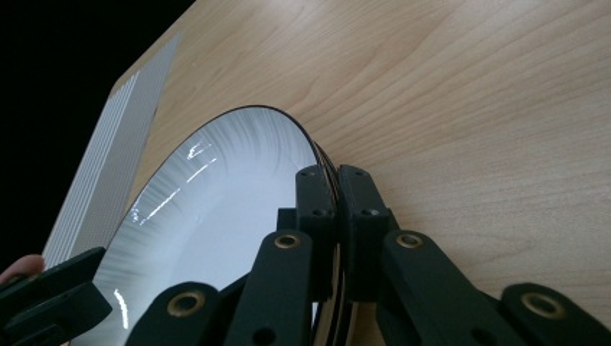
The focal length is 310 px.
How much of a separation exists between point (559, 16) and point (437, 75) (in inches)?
2.04

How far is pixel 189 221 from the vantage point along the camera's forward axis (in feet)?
0.701

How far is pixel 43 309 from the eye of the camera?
0.152 meters

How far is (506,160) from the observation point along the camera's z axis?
12.4cm

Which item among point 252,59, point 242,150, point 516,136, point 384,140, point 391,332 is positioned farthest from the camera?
point 252,59

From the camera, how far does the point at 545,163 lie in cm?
11.5

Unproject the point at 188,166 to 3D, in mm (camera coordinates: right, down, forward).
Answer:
(-78, -4, 209)

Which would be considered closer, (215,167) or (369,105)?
(369,105)

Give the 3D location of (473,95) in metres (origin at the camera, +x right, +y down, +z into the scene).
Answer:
(0.078, -0.035, 0.144)

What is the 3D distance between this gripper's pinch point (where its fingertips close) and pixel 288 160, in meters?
0.062

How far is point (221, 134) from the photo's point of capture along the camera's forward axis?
19.6 cm

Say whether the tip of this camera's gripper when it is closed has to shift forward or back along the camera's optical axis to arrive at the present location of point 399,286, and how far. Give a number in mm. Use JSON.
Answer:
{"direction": "back", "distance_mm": 50}

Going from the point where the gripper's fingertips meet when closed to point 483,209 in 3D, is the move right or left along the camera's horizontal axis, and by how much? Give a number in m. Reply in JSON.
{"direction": "right", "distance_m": 0.061}

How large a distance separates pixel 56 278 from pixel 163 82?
34.6 centimetres

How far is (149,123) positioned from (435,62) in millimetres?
395

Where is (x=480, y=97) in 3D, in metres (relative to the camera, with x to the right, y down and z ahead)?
(0.080, -0.034, 0.141)

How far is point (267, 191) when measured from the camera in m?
0.180

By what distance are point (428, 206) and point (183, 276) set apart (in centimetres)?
15.7

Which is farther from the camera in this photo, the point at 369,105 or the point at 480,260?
the point at 369,105

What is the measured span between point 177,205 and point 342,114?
4.97 inches

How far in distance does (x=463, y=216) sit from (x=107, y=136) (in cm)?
61.4

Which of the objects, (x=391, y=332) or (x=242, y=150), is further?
(x=242, y=150)

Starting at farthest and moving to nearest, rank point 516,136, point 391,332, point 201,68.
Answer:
point 201,68 > point 516,136 > point 391,332

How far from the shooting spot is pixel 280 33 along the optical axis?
0.942 ft

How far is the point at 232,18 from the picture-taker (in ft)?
1.265

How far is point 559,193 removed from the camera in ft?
0.358

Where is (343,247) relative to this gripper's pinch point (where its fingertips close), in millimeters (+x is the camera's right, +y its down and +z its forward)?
(1, 13, -30)
